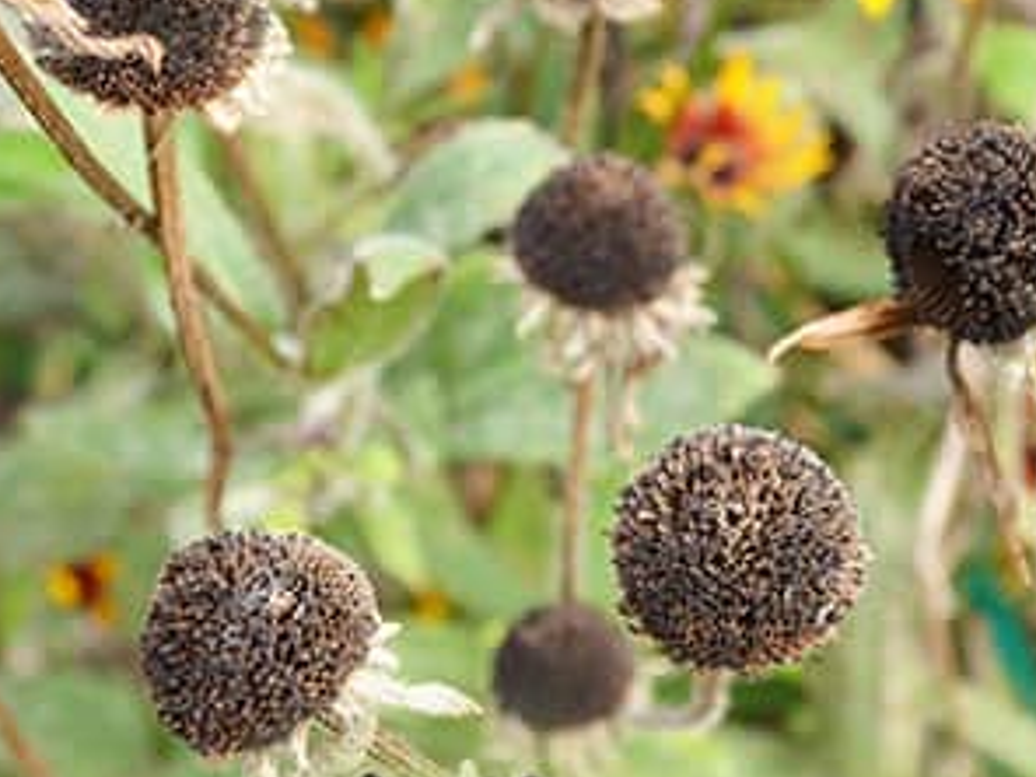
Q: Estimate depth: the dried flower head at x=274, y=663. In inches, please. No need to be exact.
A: 12 inches
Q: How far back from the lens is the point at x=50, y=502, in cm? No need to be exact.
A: 42 centimetres
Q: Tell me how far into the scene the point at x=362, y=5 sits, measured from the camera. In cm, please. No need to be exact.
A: 53 centimetres
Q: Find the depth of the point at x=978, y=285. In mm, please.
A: 305 millimetres
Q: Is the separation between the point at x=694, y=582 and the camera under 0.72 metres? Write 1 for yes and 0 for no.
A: 1
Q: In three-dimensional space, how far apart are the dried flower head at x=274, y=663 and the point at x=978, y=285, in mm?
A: 63 millimetres
